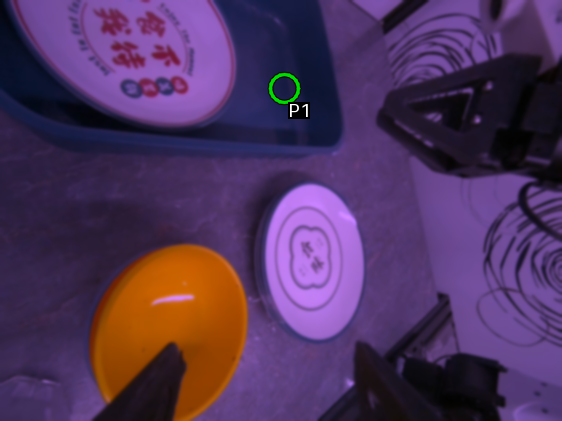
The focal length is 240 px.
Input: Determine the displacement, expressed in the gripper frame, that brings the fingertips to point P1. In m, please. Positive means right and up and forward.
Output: [0.031, 0.089, 0.355]
